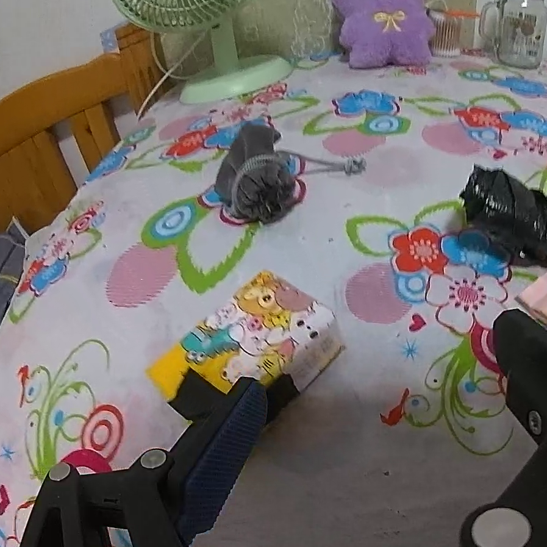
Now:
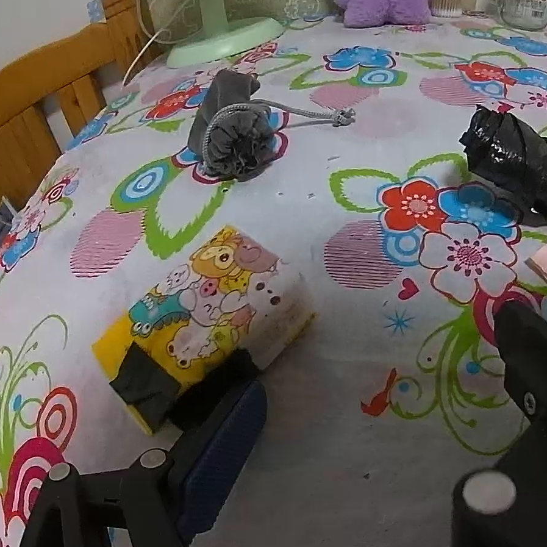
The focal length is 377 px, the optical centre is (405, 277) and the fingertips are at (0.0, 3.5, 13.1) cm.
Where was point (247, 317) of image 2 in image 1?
[291, 348]
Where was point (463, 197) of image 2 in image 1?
[462, 242]
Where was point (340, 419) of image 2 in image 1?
[362, 428]
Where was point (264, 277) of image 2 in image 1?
[303, 315]
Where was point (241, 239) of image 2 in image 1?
[279, 283]
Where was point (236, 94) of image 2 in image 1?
[261, 145]
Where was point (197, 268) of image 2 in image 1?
[243, 306]
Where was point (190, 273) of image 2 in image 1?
[237, 310]
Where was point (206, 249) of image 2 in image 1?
[248, 289]
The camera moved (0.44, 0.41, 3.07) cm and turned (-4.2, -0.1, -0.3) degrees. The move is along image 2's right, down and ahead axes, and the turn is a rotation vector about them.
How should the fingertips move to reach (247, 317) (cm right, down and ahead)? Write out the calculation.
In image 1: (291, 348)
Lens distortion: too large to triangulate
Depth by eye ≈ 10.7 cm
Right of the camera ≈ -4.8 cm
Down from the camera ≈ 1.2 cm
Offset = (right, down, depth) − fingertips = (-4.8, 1.2, 10.7) − (0.0, 3.5, 13.1) = (-4.8, -2.3, -2.4) cm
Is that point where the fingertips would close? no
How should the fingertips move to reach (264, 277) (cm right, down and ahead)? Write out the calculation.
In image 1: (303, 315)
Lens distortion: small
With the camera's turn undone = (303, 315) rotated by (4.2, 0.1, 0.3) degrees = (304, 287)
Parallax in x = 304 − 264 = 40 px
Pixels from centre = 304 − 405 = -101 px
Depth = (focal length × move right − pixels from centre × move ahead) ÷ parallax = (377 × 0.44 − (-101) × 3.07) ÷ 40 = (165.88 − (-310.07)) ÷ 40 = 475.95 ÷ 40 = 11.9 cm
Right of the camera ≈ -4.7 cm
Down from the camera ≈ 0.0 cm
Offset = (right, down, depth) − fingertips = (-4.7, 0.0, 11.9) − (0.0, 3.5, 13.1) = (-4.7, -3.5, -1.2) cm
Is that point where the fingertips would close? no
